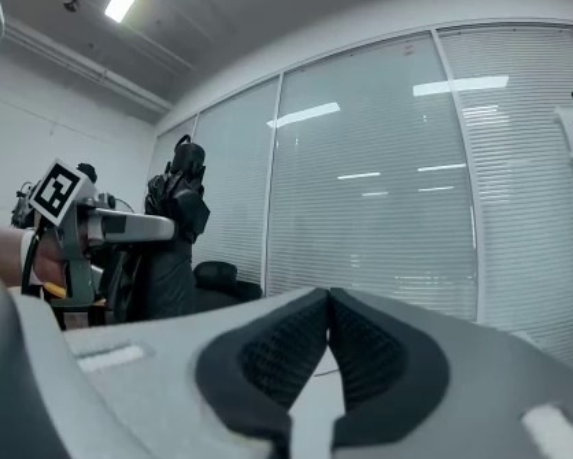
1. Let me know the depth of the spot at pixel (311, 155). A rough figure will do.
1124 millimeters
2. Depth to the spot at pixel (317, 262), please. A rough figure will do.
1079 millimeters
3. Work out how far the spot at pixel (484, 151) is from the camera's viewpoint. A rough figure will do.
608 millimeters
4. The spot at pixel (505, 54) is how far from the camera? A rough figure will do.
454 millimeters
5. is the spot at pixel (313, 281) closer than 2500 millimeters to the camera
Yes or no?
yes
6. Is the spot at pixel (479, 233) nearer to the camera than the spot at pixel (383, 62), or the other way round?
the spot at pixel (479, 233)
